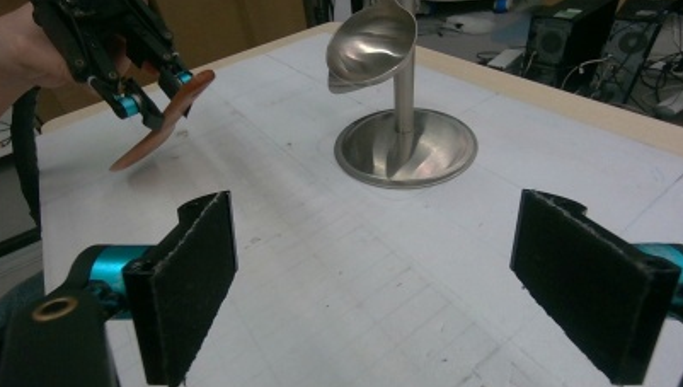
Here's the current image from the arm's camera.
How far into the scene is the spot at (571, 166), counting from the camera? No need to be exact.
Close to 13 inches.

How far into the scene is the spot at (259, 29), counting from the camera? No need to be exact.
Close to 75 inches.

How far into the scene is the spot at (103, 188), counting from the camera? No need to be exact.
Close to 16 inches.

How far into the scene is the spot at (576, 251), counting from the camera? No need to be exact.
Close to 3 inches.

How far into the scene is the spot at (550, 251), counting from the camera? No need to be exact.
Close to 3 inches.

